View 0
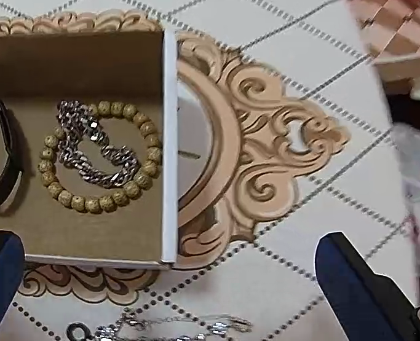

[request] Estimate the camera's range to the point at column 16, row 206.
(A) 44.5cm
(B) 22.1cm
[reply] (B) 22.1cm
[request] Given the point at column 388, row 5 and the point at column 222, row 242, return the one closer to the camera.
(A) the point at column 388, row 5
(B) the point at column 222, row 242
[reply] (B) the point at column 222, row 242
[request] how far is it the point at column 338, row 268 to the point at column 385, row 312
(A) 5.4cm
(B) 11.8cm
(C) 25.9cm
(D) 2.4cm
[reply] (D) 2.4cm
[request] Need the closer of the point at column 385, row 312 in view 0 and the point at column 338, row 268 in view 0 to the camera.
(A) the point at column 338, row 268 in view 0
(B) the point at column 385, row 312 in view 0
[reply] (B) the point at column 385, row 312 in view 0
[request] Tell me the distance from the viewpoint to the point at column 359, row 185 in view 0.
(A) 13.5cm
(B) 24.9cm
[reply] (B) 24.9cm
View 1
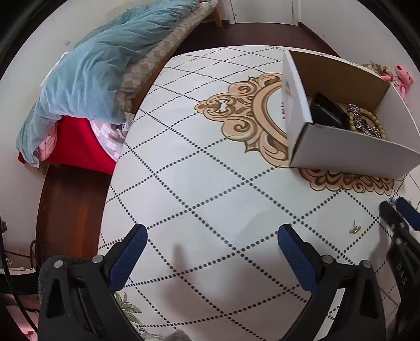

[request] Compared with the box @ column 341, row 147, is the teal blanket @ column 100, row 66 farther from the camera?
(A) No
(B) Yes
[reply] (B) Yes
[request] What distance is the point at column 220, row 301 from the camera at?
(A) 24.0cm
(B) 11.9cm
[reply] (B) 11.9cm
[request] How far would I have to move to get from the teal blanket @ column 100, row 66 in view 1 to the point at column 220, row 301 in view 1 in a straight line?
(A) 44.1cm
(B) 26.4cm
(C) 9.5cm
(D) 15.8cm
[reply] (A) 44.1cm
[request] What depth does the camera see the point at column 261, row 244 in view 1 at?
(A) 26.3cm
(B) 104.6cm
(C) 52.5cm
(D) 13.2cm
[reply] (D) 13.2cm
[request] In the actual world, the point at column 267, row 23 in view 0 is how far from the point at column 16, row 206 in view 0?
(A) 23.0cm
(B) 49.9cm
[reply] (A) 23.0cm
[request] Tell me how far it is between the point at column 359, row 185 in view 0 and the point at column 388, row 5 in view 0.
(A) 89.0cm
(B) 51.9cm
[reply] (B) 51.9cm
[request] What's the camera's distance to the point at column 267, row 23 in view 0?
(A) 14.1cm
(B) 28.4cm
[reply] (B) 28.4cm
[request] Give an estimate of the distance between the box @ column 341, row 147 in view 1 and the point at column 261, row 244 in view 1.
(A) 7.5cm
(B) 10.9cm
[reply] (B) 10.9cm
